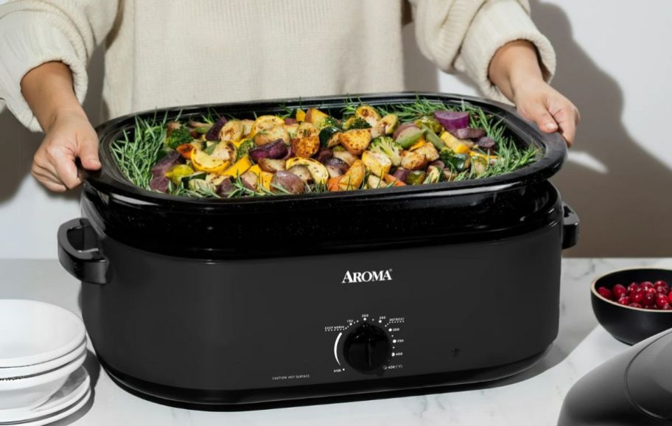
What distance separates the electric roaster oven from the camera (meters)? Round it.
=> 1.4 m from the camera.
